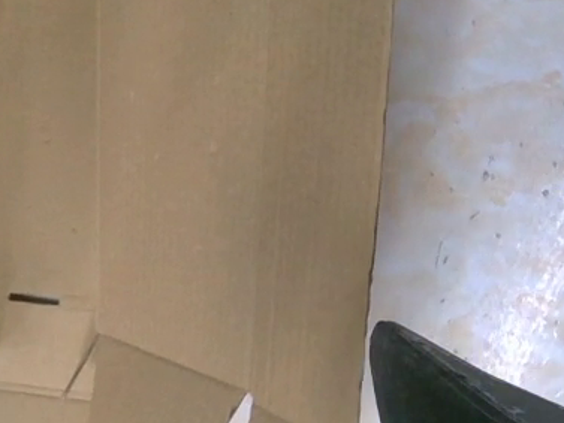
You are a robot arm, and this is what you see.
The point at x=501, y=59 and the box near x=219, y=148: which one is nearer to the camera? box near x=219, y=148
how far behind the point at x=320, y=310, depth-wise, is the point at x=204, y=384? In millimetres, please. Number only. 40
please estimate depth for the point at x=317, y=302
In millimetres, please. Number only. 211
